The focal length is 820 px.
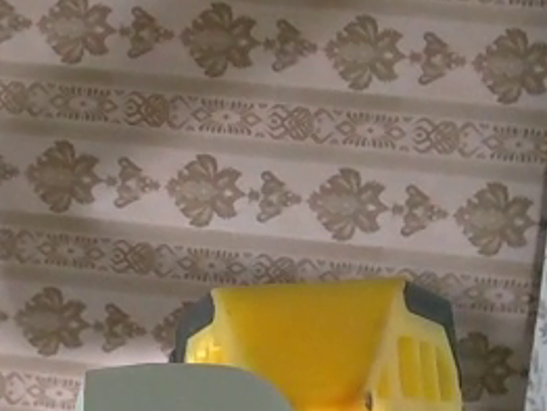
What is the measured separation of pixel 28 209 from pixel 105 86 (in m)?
0.140

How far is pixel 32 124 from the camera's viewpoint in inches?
29.93

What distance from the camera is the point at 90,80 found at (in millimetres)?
760

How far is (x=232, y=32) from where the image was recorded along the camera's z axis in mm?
764

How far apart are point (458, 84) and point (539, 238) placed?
0.162 metres

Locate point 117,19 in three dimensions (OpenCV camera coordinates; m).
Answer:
(-0.147, -0.175, 0.758)

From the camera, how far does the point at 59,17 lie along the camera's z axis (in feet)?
2.477

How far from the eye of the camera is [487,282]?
31.05 inches

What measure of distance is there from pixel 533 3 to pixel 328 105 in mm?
207

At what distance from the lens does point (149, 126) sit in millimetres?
766

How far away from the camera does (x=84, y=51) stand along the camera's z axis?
2.487 ft

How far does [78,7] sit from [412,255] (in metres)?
0.392

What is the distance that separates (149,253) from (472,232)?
304mm

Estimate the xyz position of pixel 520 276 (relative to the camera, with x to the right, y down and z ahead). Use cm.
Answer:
(22.8, 6.6, 78.9)

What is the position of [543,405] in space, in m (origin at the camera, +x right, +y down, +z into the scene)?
(0.214, 0.160, 0.676)

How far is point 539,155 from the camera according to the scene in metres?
0.783

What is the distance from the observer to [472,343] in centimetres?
79.1
